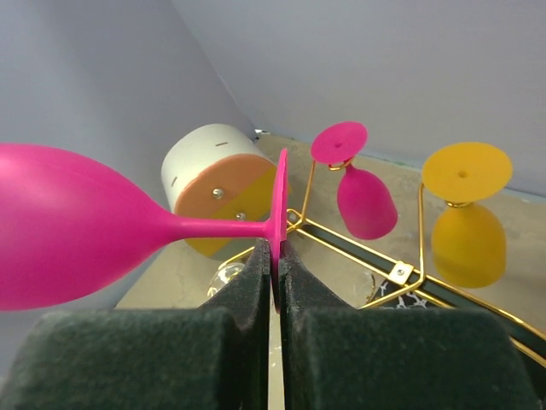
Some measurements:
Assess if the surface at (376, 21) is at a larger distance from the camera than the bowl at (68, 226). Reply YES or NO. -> YES
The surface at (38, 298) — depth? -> about 14.0 cm
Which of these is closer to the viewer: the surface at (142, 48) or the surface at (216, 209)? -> the surface at (216, 209)
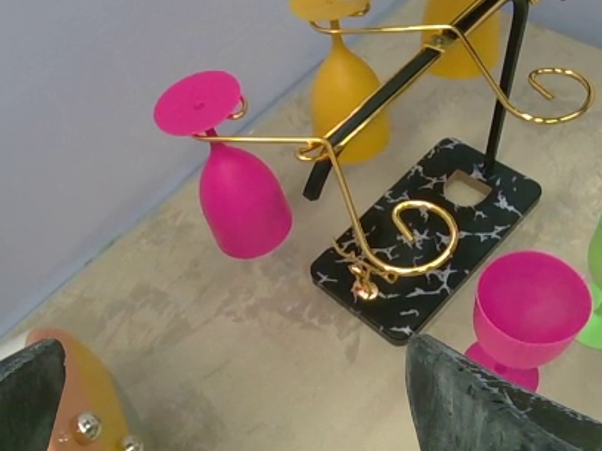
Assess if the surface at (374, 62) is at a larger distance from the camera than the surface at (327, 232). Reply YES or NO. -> YES
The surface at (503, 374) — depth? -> about 57.8 cm
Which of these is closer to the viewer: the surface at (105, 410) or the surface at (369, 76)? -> the surface at (105, 410)
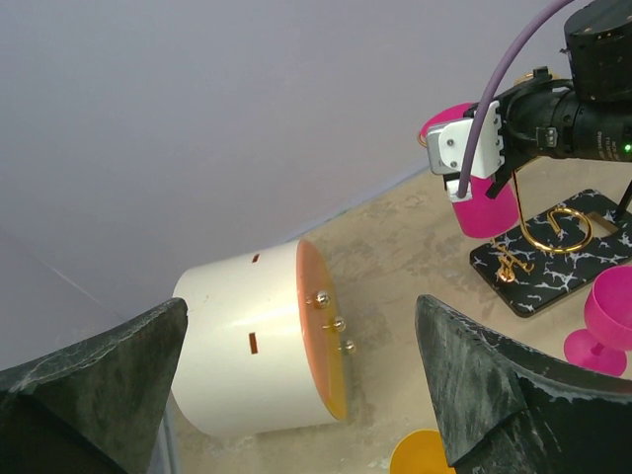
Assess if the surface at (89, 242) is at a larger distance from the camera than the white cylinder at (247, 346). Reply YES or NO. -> YES
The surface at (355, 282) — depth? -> about 71.1 cm
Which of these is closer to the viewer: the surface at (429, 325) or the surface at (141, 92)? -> the surface at (429, 325)
